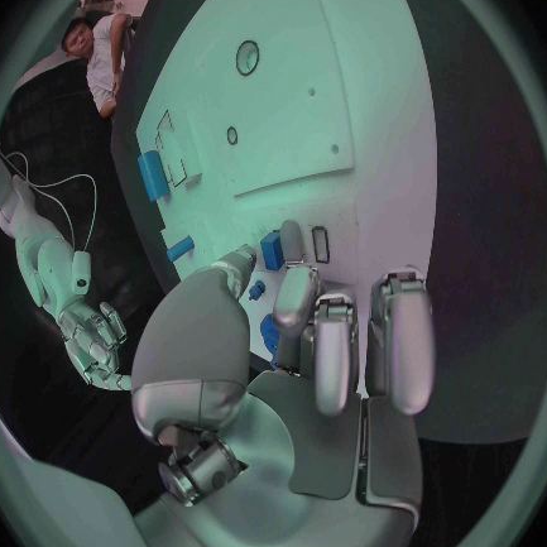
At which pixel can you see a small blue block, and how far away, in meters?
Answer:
<272, 250>, 0.132 m
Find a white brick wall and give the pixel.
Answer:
There isn't a white brick wall in this view.
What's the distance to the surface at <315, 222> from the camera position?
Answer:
approx. 0.121 m
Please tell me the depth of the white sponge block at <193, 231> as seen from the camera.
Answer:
I can't answer that: there isn't a white sponge block in the photo.
